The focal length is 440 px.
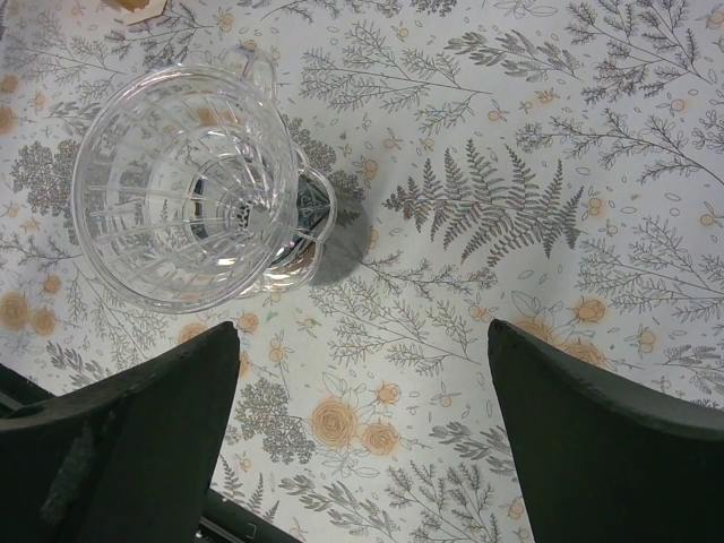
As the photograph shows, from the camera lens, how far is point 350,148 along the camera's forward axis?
385mm

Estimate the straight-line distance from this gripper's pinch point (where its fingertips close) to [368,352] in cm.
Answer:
23.2

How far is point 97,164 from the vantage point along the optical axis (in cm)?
19.3

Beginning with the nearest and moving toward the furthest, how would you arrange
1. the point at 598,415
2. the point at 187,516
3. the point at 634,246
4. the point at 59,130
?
1. the point at 598,415
2. the point at 187,516
3. the point at 634,246
4. the point at 59,130

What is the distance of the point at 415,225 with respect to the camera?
371 mm

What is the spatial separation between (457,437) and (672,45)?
34.7cm

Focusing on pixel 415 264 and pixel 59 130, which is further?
pixel 59 130

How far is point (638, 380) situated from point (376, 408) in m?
0.20

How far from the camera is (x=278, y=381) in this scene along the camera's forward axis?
392 mm

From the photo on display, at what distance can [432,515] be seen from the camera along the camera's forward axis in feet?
1.19

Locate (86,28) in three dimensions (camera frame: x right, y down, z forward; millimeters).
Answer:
(-286, -252, 447)

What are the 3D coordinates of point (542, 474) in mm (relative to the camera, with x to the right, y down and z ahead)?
(42, 47, 104)

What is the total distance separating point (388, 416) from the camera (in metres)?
0.37

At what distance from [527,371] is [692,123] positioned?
329 millimetres

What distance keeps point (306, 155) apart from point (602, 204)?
0.812ft

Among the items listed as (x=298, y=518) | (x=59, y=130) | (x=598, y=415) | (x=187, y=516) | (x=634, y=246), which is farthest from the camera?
(x=59, y=130)

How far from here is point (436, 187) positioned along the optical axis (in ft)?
1.21

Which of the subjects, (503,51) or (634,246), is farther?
(503,51)

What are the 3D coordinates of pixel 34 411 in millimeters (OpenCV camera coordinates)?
(-58, 24, 77)

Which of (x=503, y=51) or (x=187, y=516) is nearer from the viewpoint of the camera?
(x=187, y=516)

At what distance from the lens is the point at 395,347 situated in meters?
0.37

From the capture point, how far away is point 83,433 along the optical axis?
0.07 m

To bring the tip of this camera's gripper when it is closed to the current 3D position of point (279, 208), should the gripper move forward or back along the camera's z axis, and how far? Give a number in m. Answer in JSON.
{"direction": "forward", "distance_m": 0.042}

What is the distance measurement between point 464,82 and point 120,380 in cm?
35.5

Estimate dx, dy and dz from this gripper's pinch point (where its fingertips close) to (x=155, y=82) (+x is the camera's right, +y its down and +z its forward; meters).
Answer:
(-0.088, -0.102, 0.037)

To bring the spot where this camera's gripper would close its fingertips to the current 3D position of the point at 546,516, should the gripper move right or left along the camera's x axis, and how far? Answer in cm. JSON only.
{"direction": "right", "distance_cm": 4.4}

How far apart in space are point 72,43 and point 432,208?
40.8 cm
